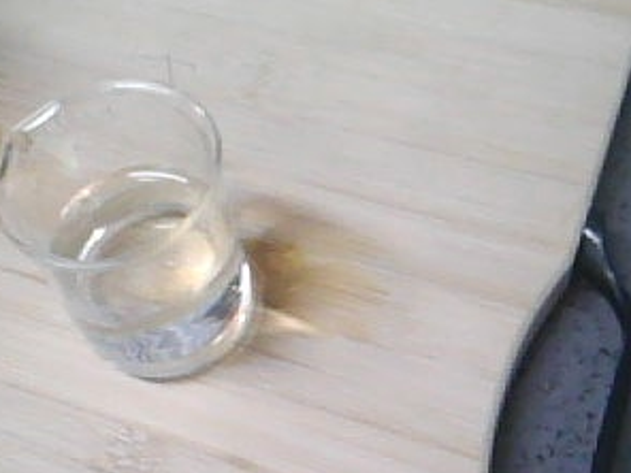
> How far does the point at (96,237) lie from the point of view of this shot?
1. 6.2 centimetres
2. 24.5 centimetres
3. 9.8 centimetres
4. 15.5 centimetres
2
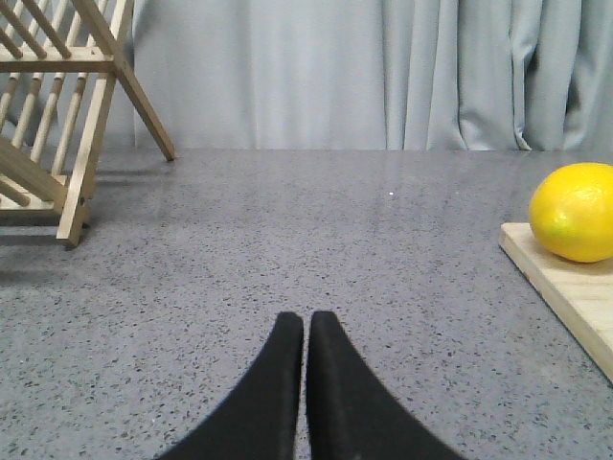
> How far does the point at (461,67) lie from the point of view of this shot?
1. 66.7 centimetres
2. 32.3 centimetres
1
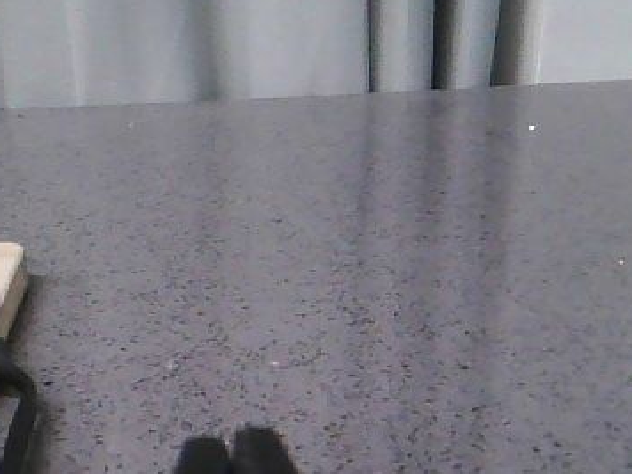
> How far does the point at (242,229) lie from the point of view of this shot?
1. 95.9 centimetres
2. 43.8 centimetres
2
